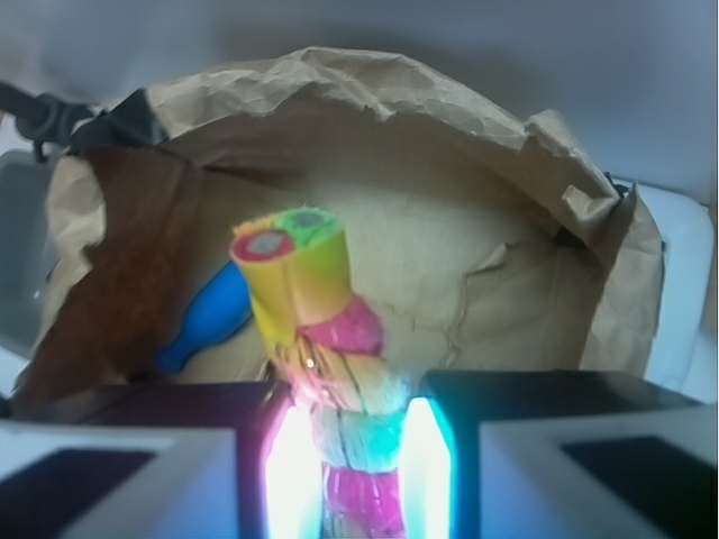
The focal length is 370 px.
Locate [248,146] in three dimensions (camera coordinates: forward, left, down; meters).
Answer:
(0.216, 0.055, -0.076)

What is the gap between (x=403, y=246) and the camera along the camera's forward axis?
0.231 m

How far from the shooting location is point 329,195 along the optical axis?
236 mm

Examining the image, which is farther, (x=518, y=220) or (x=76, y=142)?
(x=518, y=220)

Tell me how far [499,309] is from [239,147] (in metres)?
0.181

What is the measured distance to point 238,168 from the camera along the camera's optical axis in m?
0.239

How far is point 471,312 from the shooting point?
0.220 m

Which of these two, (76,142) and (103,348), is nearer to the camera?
(76,142)

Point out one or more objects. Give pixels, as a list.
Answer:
- rope (309, 281)
- blue pin (208, 319)

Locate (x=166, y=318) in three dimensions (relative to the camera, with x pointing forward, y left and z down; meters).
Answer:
(0.243, 0.116, 0.029)

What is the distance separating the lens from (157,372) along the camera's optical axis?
0.243 meters

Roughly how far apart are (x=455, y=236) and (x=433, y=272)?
26 mm

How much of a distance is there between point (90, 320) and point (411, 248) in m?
0.193

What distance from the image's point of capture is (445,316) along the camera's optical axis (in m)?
0.222

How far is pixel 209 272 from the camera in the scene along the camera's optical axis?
0.245 metres

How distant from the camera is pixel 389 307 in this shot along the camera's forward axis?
0.227 meters

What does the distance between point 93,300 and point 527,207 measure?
0.853 ft
